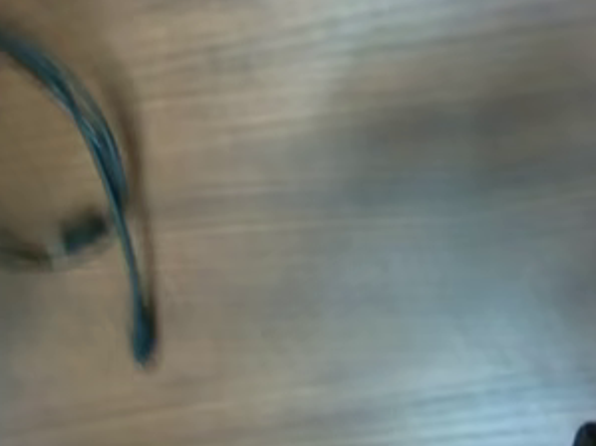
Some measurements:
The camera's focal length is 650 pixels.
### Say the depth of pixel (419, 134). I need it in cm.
Measured from the camera, pixel (419, 134) is 23.7 centimeters away.

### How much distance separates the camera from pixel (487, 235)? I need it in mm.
The camera sees pixel (487, 235) at a depth of 244 millimeters.

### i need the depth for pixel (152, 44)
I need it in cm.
Pixel (152, 44) is at a depth of 25.3 centimeters.

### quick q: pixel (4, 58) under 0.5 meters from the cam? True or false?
true

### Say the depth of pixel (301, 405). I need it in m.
The depth of pixel (301, 405) is 0.293 meters.

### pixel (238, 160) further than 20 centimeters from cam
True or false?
true

